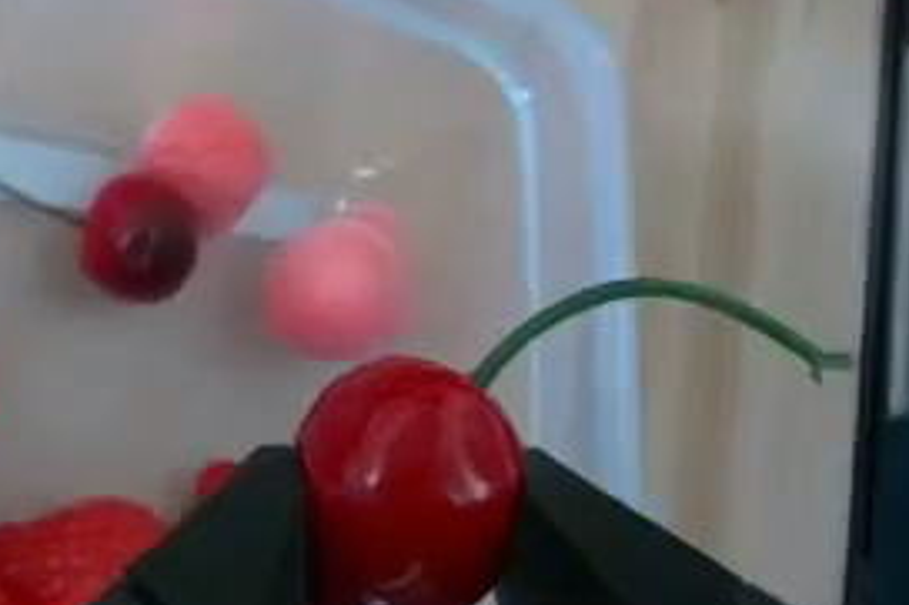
To find the dark cherry at 138,235 in the image after spotting the red cherry at 406,496, should I look right or left? left
If a text caption were centered exactly between the red cherry at 406,496 and the dark cherry at 138,235, on which side of the caption would the dark cherry at 138,235 be: right or left? left
